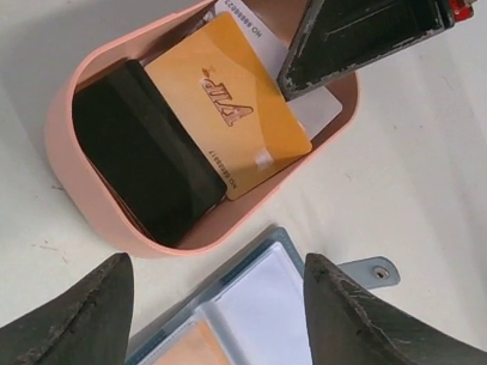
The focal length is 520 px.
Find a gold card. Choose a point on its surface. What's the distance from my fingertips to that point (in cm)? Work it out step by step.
Where the fingertips would meet: pixel (217, 264), depth ≈ 14.9 cm
Gold card: pixel (211, 78), depth ≈ 26.7 cm
Forward = object depth − fingertip depth = 26.7 − 14.9 = 11.8 cm
Right of the fingertips ≈ -0.5 cm
Down from the fingertips ≈ -8.3 cm
Total distance = √(forward² + right² + down²) = √(11.8² + (-0.5)² + (-8.3)²) = 14.4 cm
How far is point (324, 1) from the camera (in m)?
0.250
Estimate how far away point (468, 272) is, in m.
0.430
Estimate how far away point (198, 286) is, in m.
0.275
